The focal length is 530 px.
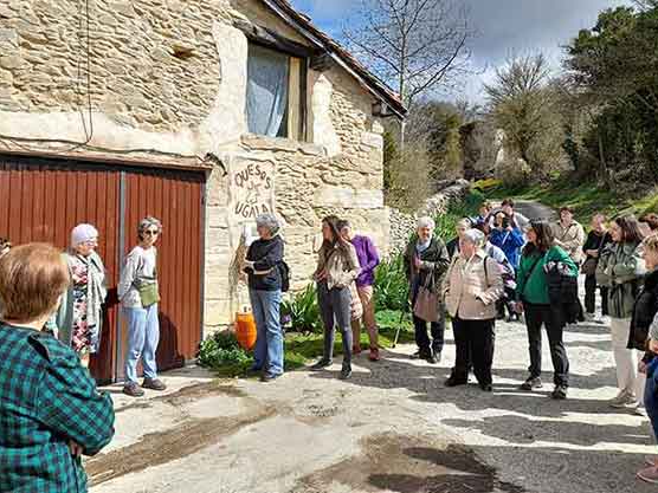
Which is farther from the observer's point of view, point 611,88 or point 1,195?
point 611,88

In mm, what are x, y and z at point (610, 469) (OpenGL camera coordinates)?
(1978, -1575, -3757)

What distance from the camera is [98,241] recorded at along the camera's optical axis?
5651 mm

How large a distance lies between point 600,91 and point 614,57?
4.85 feet

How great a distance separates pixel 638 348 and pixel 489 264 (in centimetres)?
170

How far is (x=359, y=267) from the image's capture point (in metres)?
6.12

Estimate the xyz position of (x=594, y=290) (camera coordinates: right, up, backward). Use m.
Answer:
(4.43, -0.73, -8.90)

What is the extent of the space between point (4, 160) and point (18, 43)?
3.89 feet

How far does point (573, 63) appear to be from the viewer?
76.0ft

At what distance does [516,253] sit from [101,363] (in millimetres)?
6186

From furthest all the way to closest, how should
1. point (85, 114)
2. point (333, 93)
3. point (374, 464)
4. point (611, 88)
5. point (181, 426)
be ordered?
point (611, 88), point (333, 93), point (85, 114), point (181, 426), point (374, 464)

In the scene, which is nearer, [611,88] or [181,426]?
[181,426]

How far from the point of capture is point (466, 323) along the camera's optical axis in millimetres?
5499

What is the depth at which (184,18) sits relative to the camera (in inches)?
257

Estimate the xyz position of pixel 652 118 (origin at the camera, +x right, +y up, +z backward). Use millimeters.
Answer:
(12437, 4915, -20542)

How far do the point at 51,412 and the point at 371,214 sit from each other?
291 inches

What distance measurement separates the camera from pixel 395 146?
1695cm

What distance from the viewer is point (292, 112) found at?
7.99 m

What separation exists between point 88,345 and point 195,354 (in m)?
2.07

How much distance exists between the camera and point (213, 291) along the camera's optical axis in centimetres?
683

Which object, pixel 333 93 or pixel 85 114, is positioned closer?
pixel 85 114

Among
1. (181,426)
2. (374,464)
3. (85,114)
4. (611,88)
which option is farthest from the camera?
(611,88)

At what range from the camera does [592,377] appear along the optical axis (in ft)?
19.4
